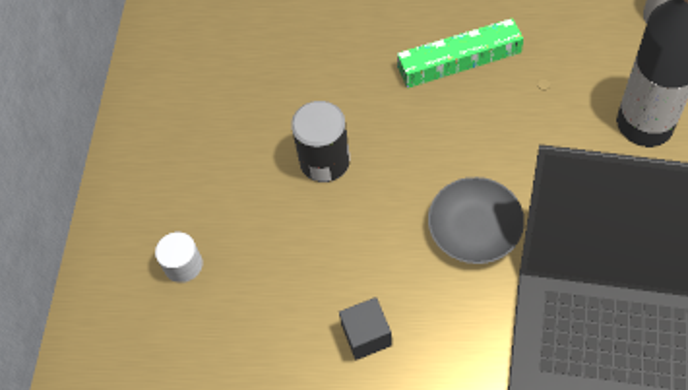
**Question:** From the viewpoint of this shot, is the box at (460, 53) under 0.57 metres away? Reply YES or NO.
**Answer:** NO.

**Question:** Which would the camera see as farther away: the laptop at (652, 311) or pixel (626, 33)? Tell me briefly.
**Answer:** Between the laptop at (652, 311) and pixel (626, 33), the object deeper in the scene is pixel (626, 33).

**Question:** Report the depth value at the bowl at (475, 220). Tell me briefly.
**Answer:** From the lens, the bowl at (475, 220) is about 1.32 metres away.

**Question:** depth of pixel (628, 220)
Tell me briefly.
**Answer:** In camera coordinates, pixel (628, 220) has a depth of 1.18 metres.

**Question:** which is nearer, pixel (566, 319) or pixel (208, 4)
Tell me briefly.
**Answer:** Measured from the camera, the closer of pixel (566, 319) and pixel (208, 4) is pixel (566, 319).

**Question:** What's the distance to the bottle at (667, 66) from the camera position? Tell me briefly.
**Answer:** From the viewpoint of this photo, the bottle at (667, 66) is 1.18 metres away.

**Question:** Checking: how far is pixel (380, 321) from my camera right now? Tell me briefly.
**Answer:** Pixel (380, 321) lies at roughly 1.21 metres from the camera.

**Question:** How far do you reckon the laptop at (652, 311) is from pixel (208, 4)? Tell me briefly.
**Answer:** The distance from the laptop at (652, 311) to pixel (208, 4) is 0.85 metres.

